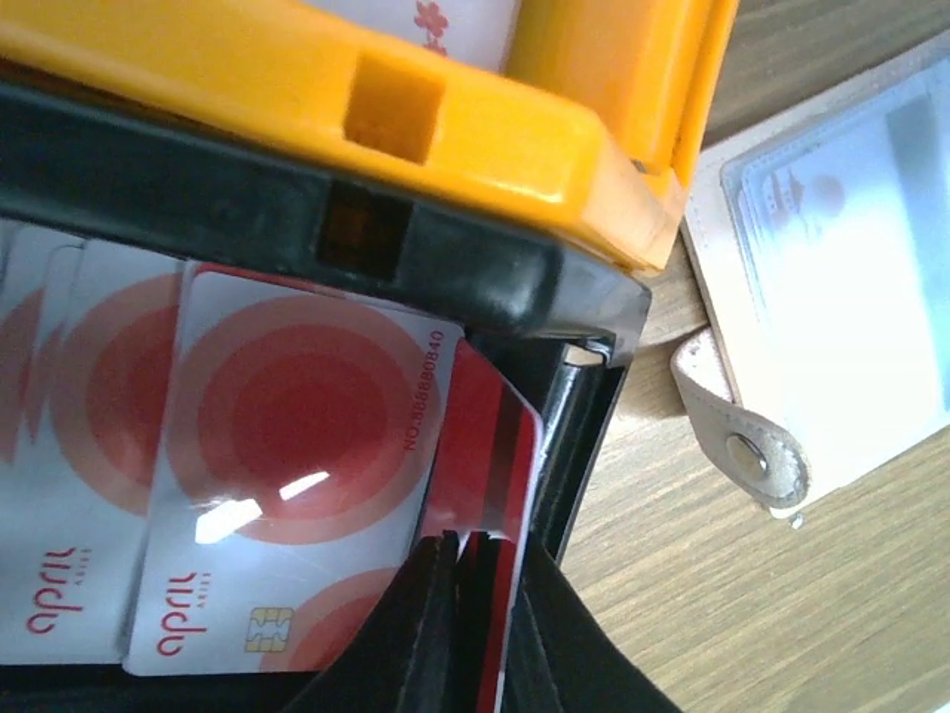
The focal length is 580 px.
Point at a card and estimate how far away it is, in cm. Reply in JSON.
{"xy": [308, 397], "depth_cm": 11.3}
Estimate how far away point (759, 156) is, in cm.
14.0
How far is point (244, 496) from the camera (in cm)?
11.4
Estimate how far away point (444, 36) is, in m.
0.106
